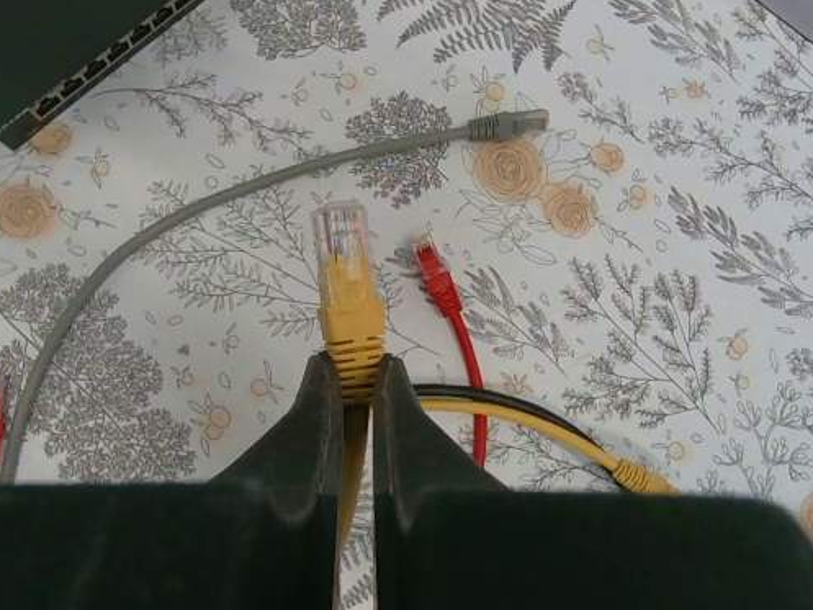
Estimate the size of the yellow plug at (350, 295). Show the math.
Actual size ≈ 4.3 cm
Opposite edges: (344, 203), (357, 402)
Size in pixels = √((357 - 344)² + (402 - 203)²) = 199 px
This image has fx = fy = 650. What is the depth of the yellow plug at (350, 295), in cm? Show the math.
Depth = focal length × actual size / size in pixels = 650 × 4.3 / 199 = 14.0 cm
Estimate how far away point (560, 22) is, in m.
0.36
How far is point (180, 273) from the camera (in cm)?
32.3
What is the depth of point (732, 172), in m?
0.36
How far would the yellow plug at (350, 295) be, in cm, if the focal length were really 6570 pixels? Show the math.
Depth = focal length × actual size / size in pixels = 6570 × 4.3 / 199 = 142.0 cm
